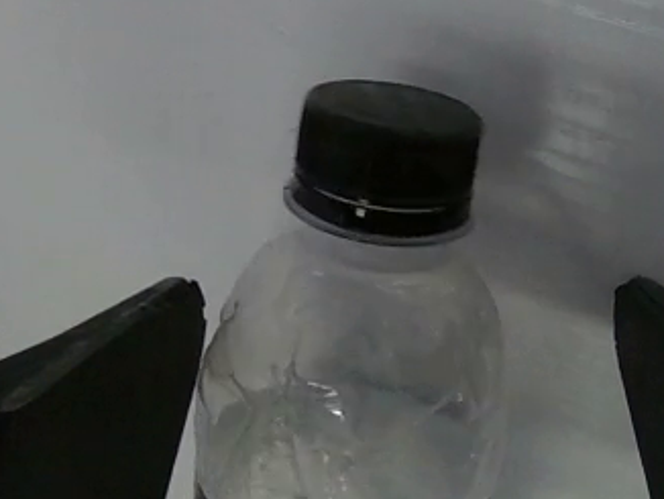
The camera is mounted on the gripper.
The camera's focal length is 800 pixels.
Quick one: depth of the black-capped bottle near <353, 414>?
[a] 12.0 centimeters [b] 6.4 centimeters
a
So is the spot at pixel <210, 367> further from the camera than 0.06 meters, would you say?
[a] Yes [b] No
a
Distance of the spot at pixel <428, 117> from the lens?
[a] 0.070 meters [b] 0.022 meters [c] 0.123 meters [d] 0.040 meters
c
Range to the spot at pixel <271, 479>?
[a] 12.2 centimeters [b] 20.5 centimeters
a
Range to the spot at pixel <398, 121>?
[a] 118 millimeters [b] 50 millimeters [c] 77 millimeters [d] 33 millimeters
a
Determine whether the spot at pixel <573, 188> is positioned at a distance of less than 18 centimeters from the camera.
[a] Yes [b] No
a
